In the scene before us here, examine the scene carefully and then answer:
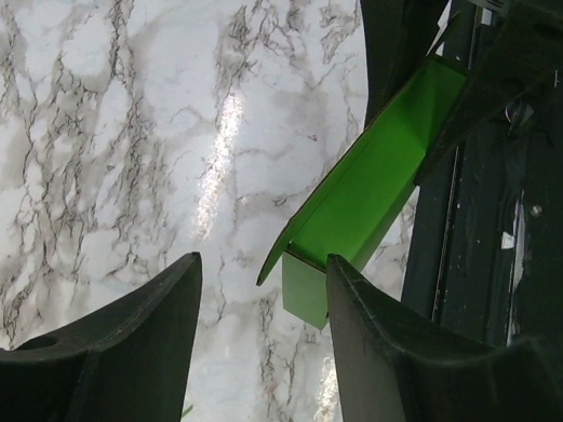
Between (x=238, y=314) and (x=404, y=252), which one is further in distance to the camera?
(x=404, y=252)

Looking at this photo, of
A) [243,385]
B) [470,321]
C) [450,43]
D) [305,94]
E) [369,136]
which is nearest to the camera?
[369,136]

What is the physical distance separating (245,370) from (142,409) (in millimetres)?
275

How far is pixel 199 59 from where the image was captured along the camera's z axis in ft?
1.315

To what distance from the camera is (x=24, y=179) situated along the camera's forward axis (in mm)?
358

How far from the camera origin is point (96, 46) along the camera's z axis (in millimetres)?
393

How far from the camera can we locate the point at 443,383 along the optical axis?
0.046 meters

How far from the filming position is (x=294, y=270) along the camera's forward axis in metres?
0.172

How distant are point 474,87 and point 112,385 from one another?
0.139 metres

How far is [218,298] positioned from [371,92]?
0.763 ft

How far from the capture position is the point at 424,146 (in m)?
0.183

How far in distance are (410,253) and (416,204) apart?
0.046 metres

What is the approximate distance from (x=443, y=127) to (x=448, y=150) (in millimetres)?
13

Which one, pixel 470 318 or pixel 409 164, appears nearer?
pixel 409 164

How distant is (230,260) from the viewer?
360 millimetres

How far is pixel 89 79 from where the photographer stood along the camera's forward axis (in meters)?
0.385

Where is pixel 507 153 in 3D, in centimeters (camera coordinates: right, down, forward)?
(22.1, -5.6, 41.2)

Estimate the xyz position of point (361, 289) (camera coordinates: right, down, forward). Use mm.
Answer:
(20, 20, 106)

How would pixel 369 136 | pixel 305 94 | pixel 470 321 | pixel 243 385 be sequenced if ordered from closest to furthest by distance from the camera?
pixel 369 136 < pixel 243 385 < pixel 470 321 < pixel 305 94

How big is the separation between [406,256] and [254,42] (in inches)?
9.83

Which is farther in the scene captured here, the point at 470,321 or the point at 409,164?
the point at 470,321

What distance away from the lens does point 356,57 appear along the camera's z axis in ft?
1.377

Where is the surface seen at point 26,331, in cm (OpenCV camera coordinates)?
(-20.1, 9.5, 33.1)
